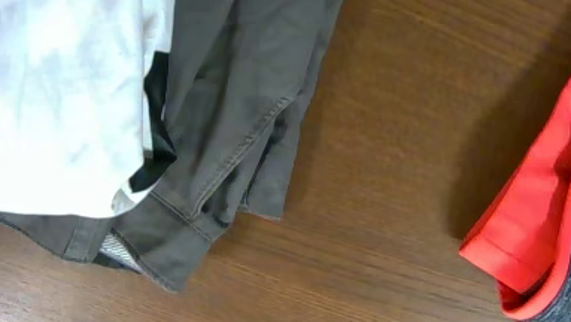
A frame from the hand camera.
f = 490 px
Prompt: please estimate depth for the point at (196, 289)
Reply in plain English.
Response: Somewhere near 31.6 cm.

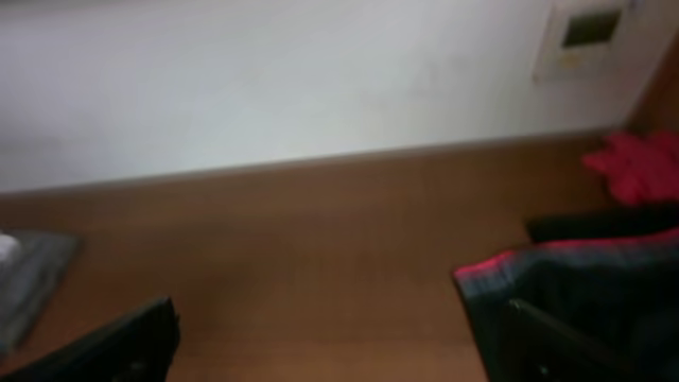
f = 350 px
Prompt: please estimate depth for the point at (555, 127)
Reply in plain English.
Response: Somewhere near 71.6 cm.

